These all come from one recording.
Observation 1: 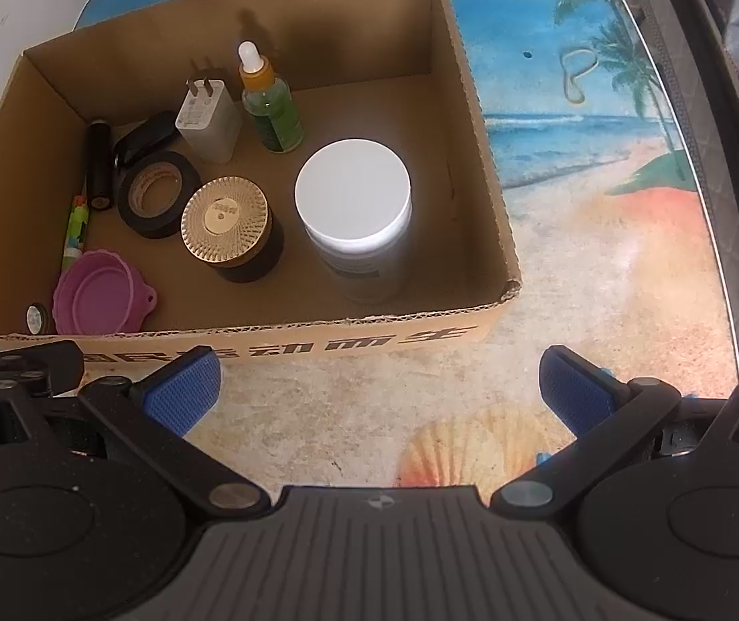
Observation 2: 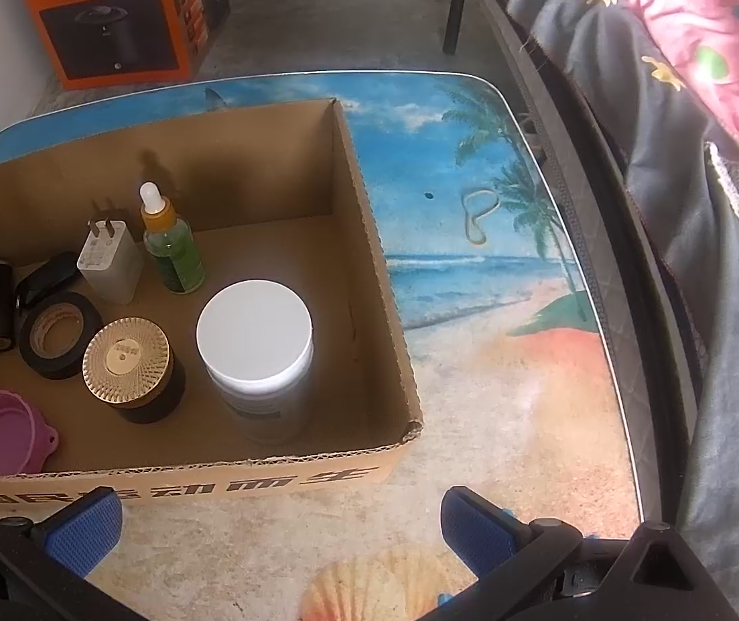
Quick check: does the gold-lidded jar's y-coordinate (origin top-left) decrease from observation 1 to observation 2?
no
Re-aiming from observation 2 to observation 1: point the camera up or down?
down
